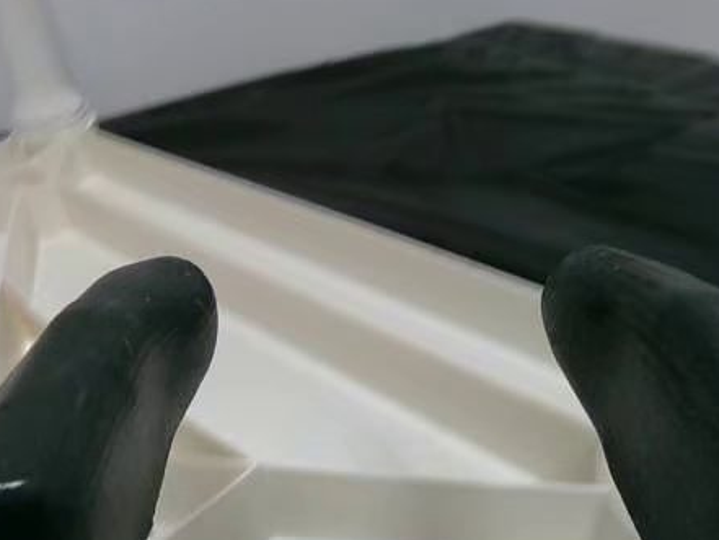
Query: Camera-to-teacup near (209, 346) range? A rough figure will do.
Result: not visible
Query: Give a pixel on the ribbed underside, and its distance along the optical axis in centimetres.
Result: (338, 395), 24 centimeters
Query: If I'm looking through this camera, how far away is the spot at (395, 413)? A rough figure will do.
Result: 23 centimeters
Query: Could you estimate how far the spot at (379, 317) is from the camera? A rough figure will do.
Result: 27 centimeters
